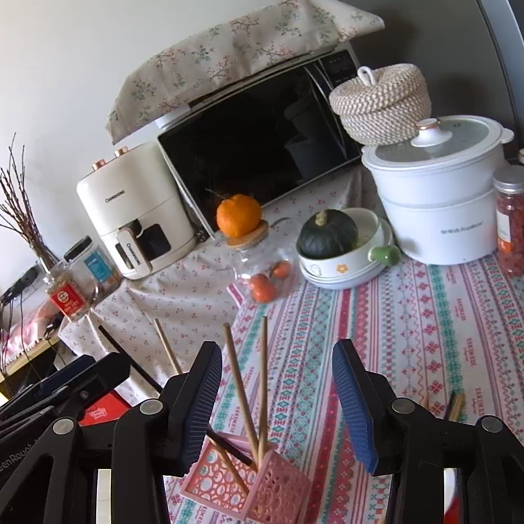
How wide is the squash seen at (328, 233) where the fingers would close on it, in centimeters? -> To grasp the squash seen at (328, 233), the gripper must open about 10.3 cm.
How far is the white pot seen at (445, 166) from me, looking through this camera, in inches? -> Along the camera's viewing axis, the white pot seen at (445, 166) is 12.8 in out.
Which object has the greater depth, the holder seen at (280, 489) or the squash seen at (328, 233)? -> As for the holder seen at (280, 489) and the squash seen at (328, 233), the farther away is the squash.
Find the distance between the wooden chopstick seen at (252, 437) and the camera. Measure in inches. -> The z-distance from the camera to the wooden chopstick seen at (252, 437) is 8.5 in.
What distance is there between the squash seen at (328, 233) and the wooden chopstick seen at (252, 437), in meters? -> From the squash seen at (328, 233) to the wooden chopstick seen at (252, 437) it is 0.339 m.
